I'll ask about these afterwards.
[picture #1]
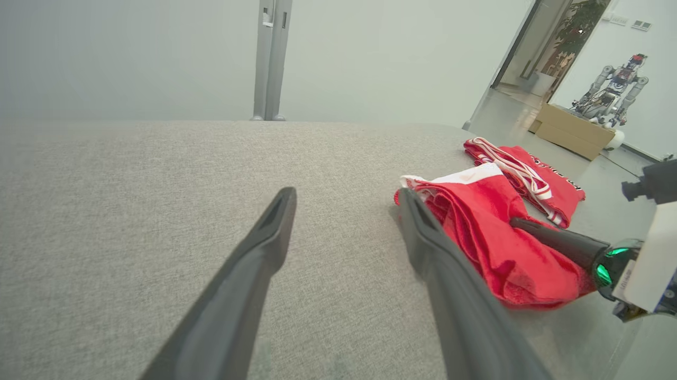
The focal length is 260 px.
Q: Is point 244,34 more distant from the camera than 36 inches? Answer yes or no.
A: No
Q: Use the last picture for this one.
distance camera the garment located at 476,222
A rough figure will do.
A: About 9 inches
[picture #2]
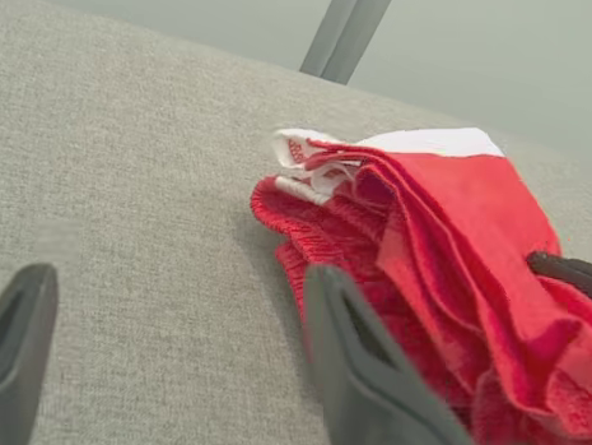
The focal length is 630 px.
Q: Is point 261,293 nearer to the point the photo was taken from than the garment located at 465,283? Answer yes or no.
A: No
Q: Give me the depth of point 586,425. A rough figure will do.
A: About 8 inches
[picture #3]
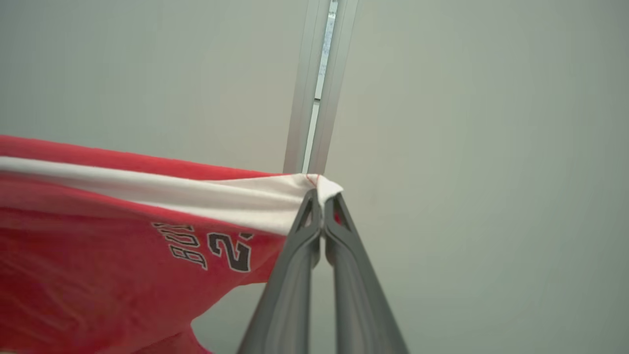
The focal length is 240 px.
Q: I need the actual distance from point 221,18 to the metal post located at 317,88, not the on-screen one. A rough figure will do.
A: About 8 inches
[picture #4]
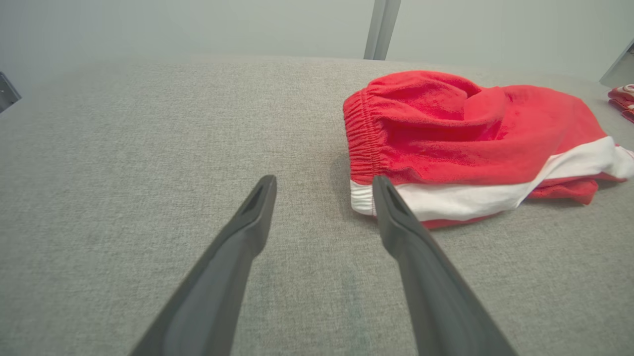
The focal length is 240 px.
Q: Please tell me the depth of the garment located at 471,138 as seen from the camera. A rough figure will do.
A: About 6 inches
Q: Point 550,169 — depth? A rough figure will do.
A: About 7 inches
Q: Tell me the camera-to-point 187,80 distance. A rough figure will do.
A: About 11 inches
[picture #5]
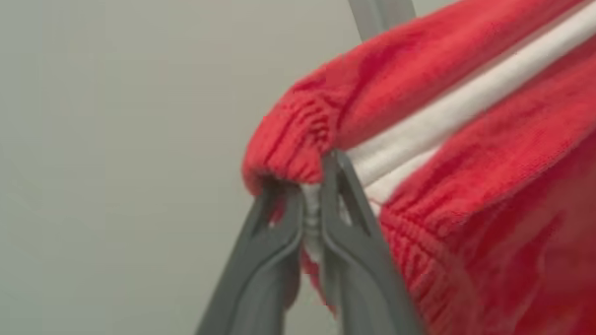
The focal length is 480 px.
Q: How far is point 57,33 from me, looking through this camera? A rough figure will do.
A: About 12 inches
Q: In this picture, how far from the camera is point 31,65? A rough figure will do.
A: About 12 inches
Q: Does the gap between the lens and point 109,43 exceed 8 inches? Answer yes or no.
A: Yes
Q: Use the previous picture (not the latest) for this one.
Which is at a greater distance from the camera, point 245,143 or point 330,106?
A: Point 330,106
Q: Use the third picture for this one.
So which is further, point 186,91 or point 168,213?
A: Point 186,91
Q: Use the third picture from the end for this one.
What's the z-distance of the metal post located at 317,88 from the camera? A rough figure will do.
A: About 17 inches
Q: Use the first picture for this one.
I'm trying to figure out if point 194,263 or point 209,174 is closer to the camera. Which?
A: Point 194,263
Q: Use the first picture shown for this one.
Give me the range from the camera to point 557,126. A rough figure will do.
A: About 92 inches
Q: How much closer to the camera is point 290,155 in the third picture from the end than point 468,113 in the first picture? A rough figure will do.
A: 30 inches
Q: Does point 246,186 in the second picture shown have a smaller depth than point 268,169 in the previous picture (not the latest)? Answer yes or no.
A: No
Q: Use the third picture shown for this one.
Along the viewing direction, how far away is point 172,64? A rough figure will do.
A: About 17 inches
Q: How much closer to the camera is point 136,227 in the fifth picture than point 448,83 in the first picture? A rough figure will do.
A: 26 inches
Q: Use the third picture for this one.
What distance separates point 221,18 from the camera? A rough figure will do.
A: About 16 inches
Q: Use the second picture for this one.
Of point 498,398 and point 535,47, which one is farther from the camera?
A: Point 535,47
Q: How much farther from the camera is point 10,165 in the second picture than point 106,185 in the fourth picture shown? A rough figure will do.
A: 3 inches
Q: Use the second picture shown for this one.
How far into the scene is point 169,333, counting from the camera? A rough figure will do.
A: About 8 inches
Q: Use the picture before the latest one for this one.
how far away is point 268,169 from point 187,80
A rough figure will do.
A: About 7 inches
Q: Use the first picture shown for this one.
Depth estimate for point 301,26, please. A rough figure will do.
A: About 25 inches
